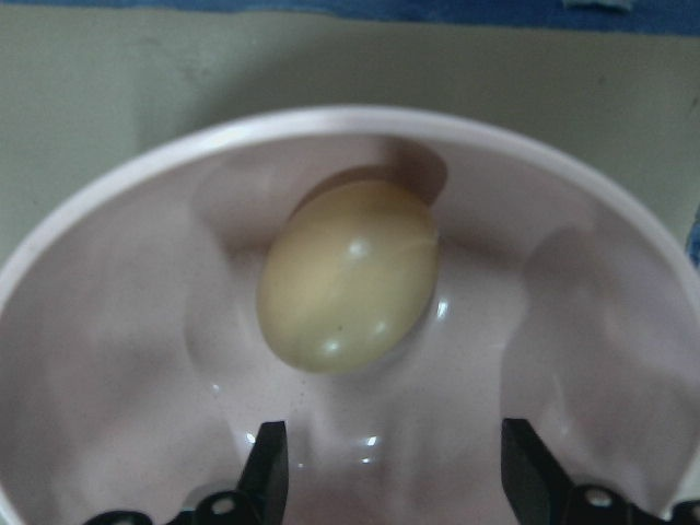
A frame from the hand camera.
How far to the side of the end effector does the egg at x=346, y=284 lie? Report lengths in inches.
Close to 0.5 in left.

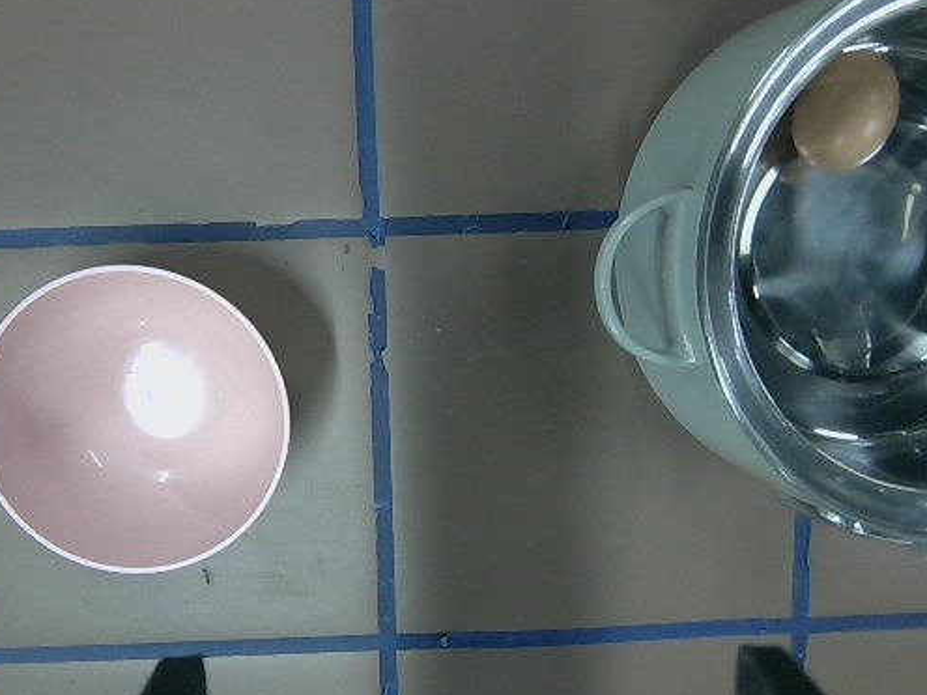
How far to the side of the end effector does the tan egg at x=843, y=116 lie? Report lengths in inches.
Close to 7.1 in right.

